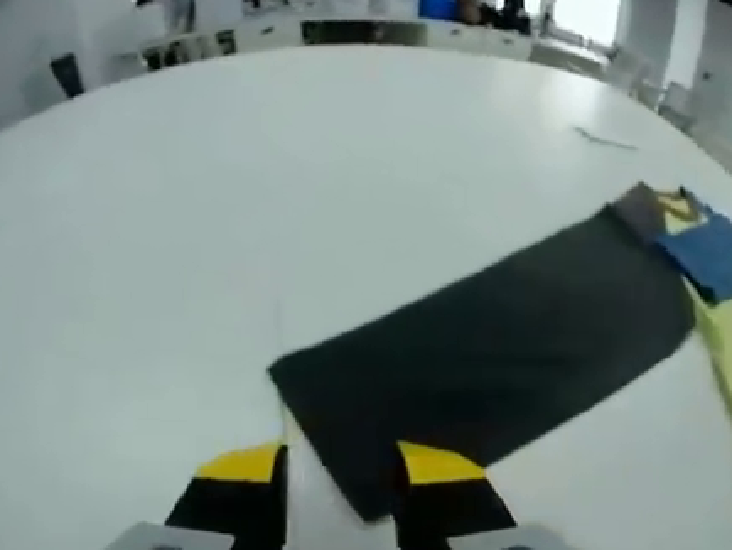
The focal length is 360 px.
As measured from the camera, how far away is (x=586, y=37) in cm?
318.5

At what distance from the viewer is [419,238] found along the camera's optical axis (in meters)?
0.234

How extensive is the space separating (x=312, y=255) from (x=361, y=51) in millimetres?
727

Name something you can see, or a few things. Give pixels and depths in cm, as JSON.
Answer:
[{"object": "dark grey sleeve", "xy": [491, 346], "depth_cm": 17.6}, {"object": "broad white bench", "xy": [120, 237], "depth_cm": 22.9}]

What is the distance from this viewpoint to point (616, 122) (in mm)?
559

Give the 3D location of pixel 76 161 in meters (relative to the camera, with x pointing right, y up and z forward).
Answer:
(-0.378, 0.160, 0.342)

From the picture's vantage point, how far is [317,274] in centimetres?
20.7

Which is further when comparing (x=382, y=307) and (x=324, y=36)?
(x=324, y=36)

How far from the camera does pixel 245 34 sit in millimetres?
1677

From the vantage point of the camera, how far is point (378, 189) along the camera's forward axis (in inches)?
10.85

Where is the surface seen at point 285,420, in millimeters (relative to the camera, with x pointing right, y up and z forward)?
(-34, -63, 144)

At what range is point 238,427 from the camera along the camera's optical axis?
139 millimetres

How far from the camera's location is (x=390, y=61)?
25.50 inches

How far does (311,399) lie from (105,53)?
265.7 cm

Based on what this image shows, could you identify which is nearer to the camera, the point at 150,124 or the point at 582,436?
the point at 582,436

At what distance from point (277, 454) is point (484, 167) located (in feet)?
0.997

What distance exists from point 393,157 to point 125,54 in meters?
2.626

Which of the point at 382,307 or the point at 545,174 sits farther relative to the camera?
the point at 545,174
